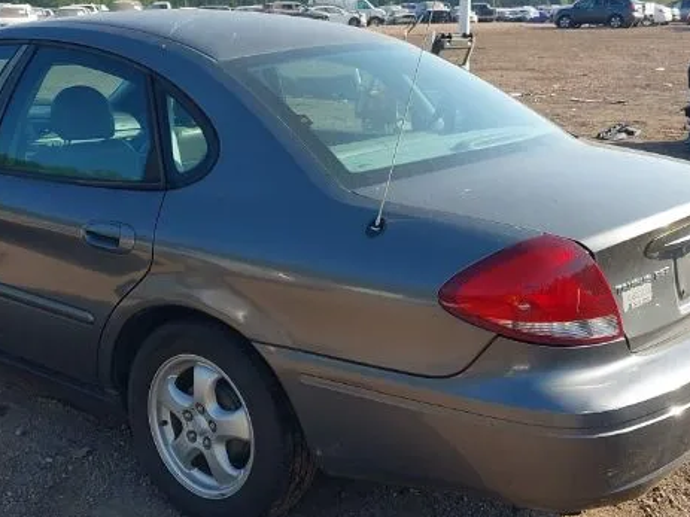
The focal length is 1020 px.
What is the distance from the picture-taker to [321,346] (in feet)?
9.50

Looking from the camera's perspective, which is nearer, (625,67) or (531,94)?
(531,94)

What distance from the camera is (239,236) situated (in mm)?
3029

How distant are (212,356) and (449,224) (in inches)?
33.8

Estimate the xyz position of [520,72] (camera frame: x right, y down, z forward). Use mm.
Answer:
(3824, -4088, 22896)

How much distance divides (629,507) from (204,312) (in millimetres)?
1668

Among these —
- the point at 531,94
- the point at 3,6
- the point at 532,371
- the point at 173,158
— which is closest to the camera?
the point at 532,371

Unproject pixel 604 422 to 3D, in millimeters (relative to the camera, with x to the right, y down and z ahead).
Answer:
(653, 416, 2661)

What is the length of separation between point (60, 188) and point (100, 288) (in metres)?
0.42

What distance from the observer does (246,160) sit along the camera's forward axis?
10.3 feet

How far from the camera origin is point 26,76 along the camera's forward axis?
12.6 feet

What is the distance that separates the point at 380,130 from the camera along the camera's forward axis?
3409 millimetres

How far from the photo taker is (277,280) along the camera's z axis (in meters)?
2.93

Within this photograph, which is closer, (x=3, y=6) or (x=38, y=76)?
(x=38, y=76)

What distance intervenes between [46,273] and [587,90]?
15.7m

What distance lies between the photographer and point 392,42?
4.15 m

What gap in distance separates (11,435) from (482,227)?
2211mm

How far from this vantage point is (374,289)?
9.10ft

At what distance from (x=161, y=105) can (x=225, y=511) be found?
1.36m

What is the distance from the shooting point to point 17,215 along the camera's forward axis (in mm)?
3614

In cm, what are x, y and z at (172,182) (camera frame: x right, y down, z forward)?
(-56, -25, 326)

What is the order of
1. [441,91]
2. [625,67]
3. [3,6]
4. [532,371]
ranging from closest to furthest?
[532,371]
[441,91]
[625,67]
[3,6]
